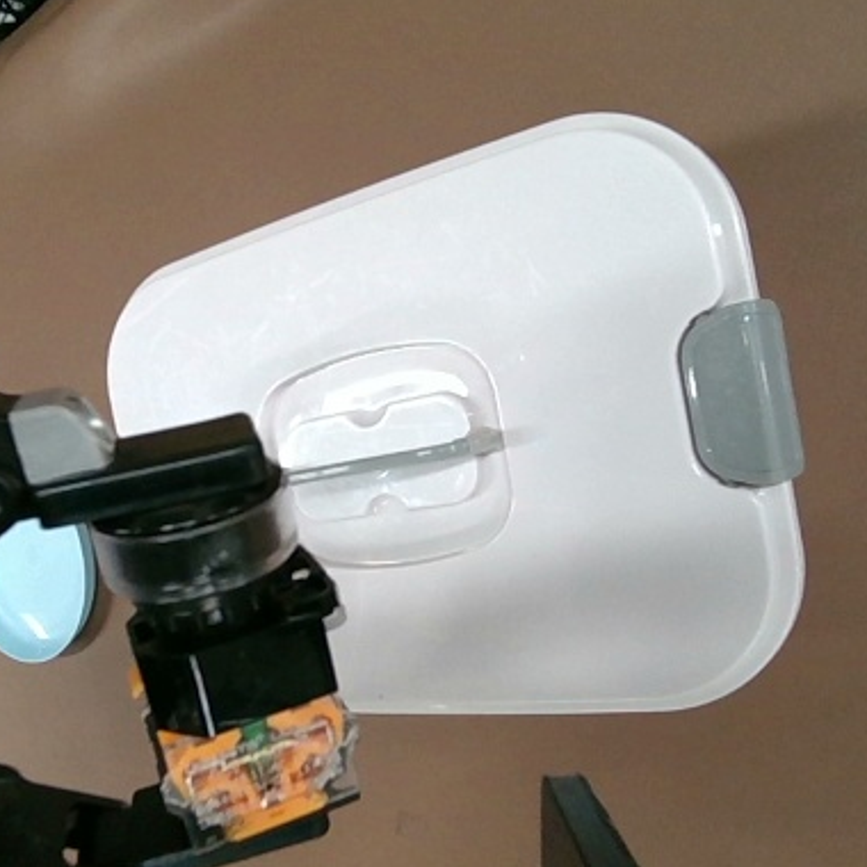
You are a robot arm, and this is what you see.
(1) The lid at pixel x=608, y=379 relative to the end effector axis, up/down, as seen from the wrist camera, in mm? Tell me briefly.
Solution: Roughly 75mm up.
(2) In the wrist view, how should the gripper be shifted to sit in line with the switch at pixel x=224, y=633, in mm? Answer in a sentence.
Solution: Translate 6mm left and 41mm up.
(3) how far till the fingertips are even with the lid at pixel x=608, y=379
In mm, please. Answer in a sentence.
Solution: The lid at pixel x=608, y=379 is 190mm ahead.
(4) From the wrist camera, does the lid at pixel x=608, y=379 show up left or right of the gripper? Answer in a sentence.
Solution: It's right for the lid at pixel x=608, y=379.
